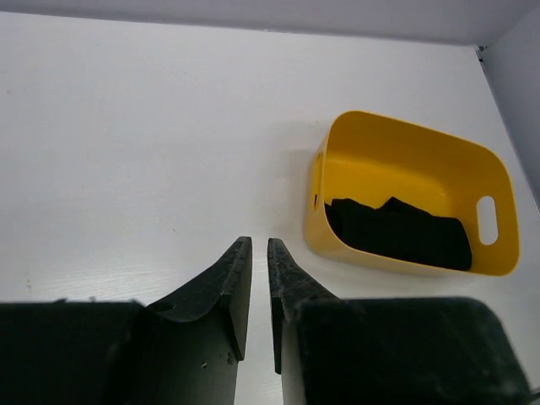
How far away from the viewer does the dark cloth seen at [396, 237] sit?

Approximately 51.3 cm.

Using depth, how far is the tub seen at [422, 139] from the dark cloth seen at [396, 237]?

Approximately 16.0 cm.

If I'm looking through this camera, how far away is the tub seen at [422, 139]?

Approximately 51.8 cm.

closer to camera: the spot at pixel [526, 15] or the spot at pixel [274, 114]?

The spot at pixel [274, 114].

